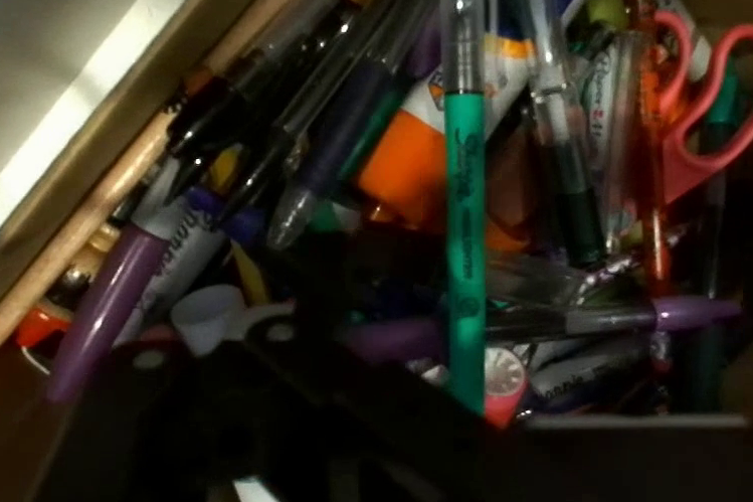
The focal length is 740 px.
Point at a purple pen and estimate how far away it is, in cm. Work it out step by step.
Position in the image: (130, 266)
Opposite edges: (51, 401), (166, 205)
Size in the image = √((166 − 51)² + (401 − 205)²) = 227 px
True size ≈ 5.9 cm
Depth = focal length × true size ÷ size in the image = 740 × 5.9 ÷ 227 = 19.2 cm
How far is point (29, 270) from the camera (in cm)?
19.0
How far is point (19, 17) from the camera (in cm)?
16.2
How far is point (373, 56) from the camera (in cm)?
19.4
